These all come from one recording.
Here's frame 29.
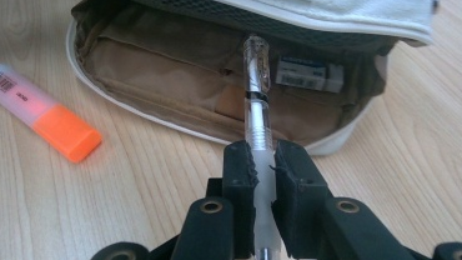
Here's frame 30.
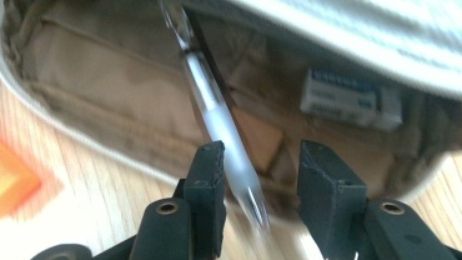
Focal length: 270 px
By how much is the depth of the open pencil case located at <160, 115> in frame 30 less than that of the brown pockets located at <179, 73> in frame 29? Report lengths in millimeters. 70 mm.
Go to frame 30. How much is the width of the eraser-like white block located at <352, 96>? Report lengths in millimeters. 21 mm.
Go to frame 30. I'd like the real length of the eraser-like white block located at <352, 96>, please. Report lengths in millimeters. 46 mm.
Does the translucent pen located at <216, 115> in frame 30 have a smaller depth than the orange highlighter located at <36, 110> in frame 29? Yes.
